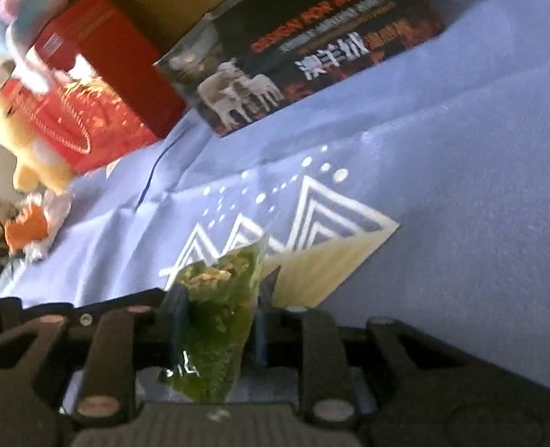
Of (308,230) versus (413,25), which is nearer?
(308,230)

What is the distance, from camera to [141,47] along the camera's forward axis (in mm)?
427

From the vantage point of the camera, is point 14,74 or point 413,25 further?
point 14,74

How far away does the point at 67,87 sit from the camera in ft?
1.320

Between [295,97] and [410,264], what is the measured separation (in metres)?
0.176

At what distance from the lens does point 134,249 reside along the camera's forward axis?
0.279 metres

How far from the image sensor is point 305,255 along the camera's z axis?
167mm

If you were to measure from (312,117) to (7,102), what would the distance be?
486mm

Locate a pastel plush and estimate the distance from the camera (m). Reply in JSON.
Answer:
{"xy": [24, 1], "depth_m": 0.316}

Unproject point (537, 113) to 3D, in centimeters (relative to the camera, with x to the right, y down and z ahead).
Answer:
(10.2, -3.9, 12.3)

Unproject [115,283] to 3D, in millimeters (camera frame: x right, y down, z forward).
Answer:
(-110, 43, 260)

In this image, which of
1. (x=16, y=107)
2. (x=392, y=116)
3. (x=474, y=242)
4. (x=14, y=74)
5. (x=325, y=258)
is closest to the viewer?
(x=474, y=242)

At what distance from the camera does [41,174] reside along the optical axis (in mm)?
553

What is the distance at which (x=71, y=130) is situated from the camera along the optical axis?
1.523 ft

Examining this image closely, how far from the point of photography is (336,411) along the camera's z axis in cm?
6.0

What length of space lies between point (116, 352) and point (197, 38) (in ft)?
0.778

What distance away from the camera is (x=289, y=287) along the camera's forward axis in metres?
0.160

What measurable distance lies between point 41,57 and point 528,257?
1.572ft
